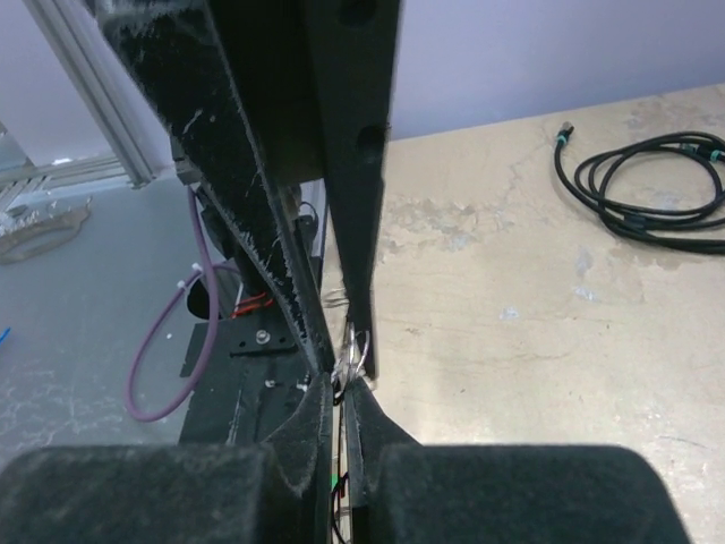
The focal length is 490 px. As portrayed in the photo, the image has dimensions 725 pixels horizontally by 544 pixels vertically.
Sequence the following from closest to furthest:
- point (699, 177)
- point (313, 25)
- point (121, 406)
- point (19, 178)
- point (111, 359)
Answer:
point (313, 25) → point (121, 406) → point (111, 359) → point (699, 177) → point (19, 178)

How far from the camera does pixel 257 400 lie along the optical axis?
43.0 cm

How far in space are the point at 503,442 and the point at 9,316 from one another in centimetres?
58.2

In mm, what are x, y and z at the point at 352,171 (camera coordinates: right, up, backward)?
(-3, 26, -127)

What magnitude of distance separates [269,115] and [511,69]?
62.5cm

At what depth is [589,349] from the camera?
1.336 feet

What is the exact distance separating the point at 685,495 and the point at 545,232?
10.65 inches

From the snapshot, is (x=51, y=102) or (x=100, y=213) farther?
(x=51, y=102)

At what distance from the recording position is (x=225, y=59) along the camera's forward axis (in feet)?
0.332

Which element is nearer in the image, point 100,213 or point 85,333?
point 85,333

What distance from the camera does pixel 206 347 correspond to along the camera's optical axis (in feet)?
1.393

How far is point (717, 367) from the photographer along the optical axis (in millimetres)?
375

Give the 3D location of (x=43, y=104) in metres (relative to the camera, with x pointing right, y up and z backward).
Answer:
(-0.537, 0.281, -0.808)

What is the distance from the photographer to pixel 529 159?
60.9 cm

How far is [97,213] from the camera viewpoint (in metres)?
0.718

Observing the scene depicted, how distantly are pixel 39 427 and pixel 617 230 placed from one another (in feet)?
1.927

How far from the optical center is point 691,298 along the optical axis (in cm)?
42.3
